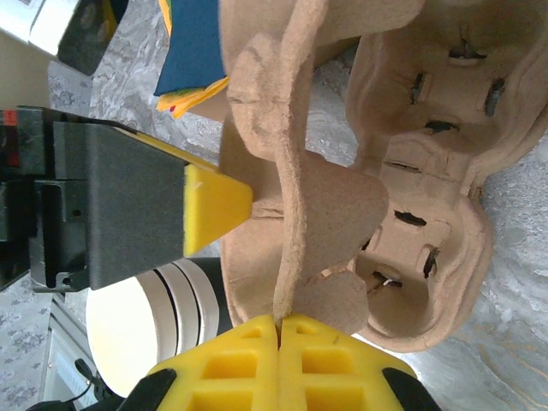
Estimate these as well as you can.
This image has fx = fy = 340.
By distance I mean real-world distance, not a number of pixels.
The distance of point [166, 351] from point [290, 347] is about 0.160 meters.
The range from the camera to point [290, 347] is 0.071 meters.
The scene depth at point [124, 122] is 0.497 meters.
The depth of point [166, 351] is 0.202 meters.
